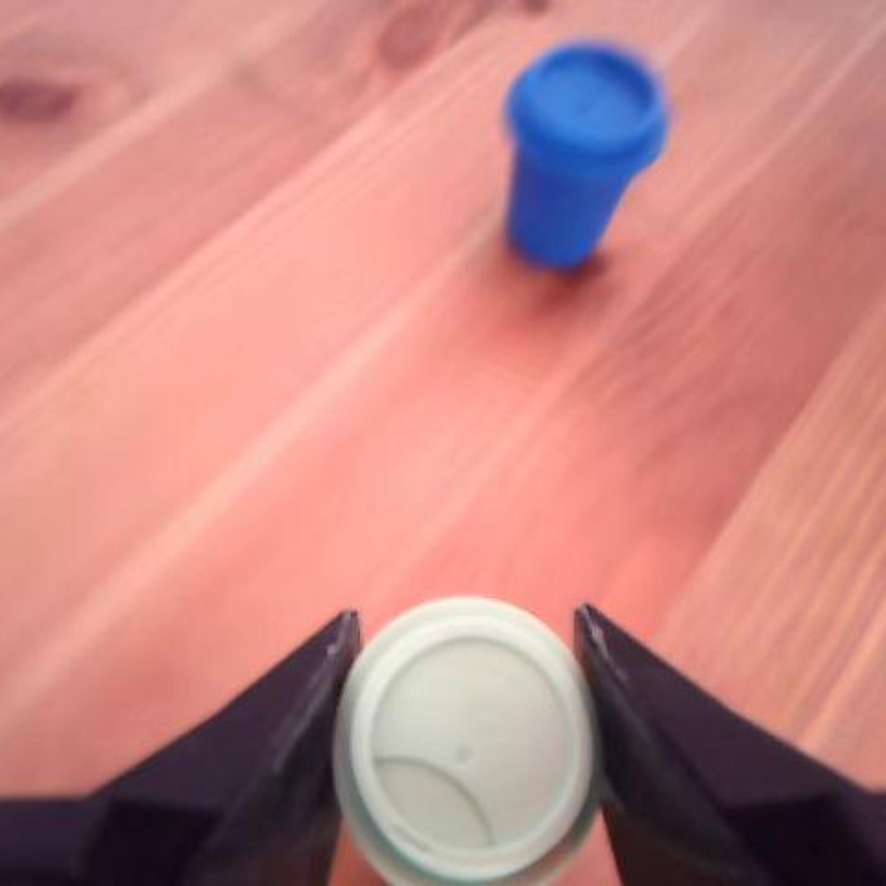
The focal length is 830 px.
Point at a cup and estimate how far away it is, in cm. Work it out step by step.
Location: (586, 109)
Edge pixels: (587, 43), (587, 257)
Span in pixels = 257 - 43 = 214 px
True span ≈ 4.9 cm
Depth = focal length × true span / span in pixels = 830 × 4.9 / 214 = 19.0 cm
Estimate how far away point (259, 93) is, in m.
0.234
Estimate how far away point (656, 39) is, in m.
0.257
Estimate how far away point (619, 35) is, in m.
0.257
